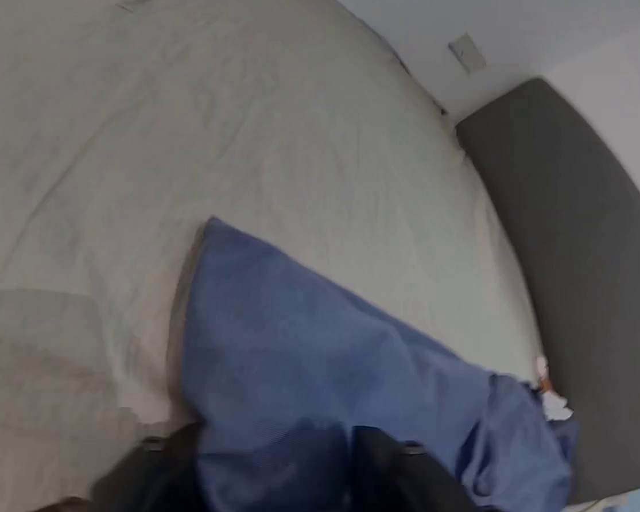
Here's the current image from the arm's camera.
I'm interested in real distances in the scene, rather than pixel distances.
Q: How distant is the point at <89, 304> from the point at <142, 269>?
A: 2.4 centimetres
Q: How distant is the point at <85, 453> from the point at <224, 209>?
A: 11.7 centimetres
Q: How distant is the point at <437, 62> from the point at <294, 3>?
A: 95.3 centimetres
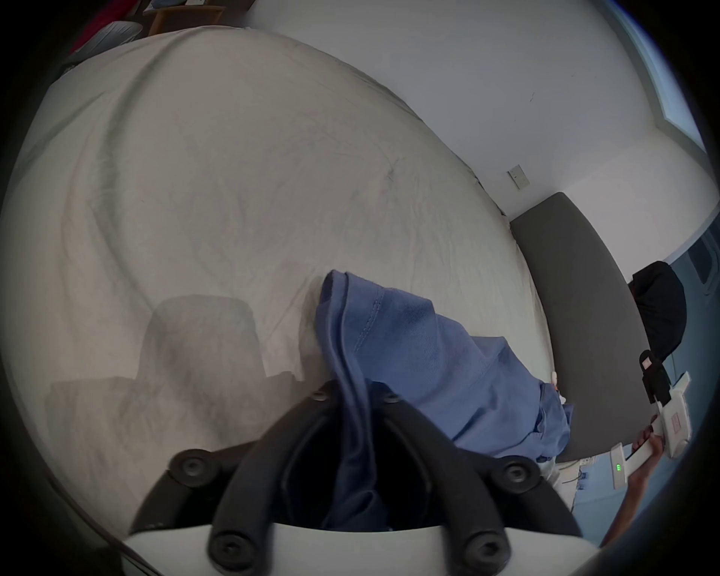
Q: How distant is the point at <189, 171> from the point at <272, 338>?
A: 11.7 centimetres
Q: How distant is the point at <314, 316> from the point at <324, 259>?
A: 3.9 centimetres
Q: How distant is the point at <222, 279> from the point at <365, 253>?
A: 10.1 centimetres
